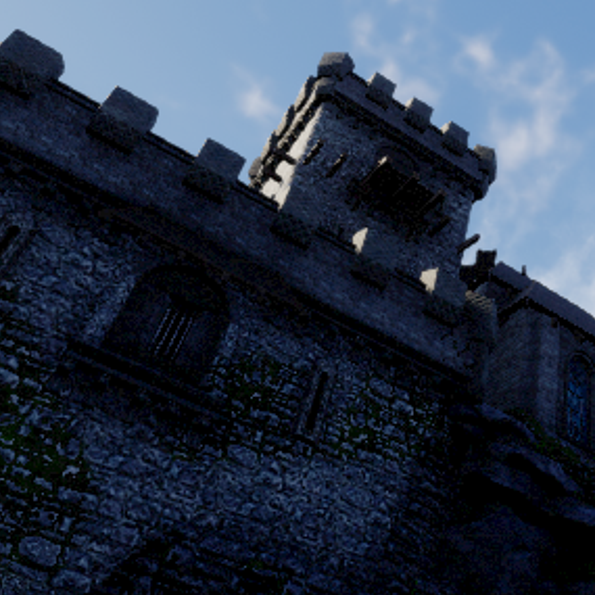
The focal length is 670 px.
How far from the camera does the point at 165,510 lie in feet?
57.8

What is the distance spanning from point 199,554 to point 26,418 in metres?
5.17

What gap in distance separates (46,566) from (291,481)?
6.02 m

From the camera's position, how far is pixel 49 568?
1621 cm

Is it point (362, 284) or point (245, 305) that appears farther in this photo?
point (362, 284)

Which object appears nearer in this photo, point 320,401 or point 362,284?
point 320,401

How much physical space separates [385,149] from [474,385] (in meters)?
16.7

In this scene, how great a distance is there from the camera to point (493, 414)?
21.5m

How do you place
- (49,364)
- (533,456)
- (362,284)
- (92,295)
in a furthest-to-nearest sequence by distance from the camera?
(362,284) > (533,456) > (92,295) > (49,364)

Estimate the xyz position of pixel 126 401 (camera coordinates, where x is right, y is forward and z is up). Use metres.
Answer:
(-4.13, 18.35, -2.59)

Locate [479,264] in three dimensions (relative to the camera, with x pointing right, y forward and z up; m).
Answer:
(10.13, 35.53, 1.86)

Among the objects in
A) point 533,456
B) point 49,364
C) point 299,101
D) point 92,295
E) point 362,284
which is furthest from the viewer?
point 299,101

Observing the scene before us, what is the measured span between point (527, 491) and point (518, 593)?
296cm

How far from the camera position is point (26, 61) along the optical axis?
2033cm

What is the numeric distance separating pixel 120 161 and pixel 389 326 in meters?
9.74

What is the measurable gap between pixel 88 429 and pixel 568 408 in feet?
56.3

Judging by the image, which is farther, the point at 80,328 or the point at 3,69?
the point at 3,69

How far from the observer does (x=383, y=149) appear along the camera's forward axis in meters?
35.0

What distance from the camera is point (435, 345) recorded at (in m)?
22.7

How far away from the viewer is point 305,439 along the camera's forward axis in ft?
64.7

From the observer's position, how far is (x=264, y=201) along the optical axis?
22.3m

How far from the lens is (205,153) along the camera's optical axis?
21545 mm

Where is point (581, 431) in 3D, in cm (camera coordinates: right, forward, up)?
(1093, 2438, -511)
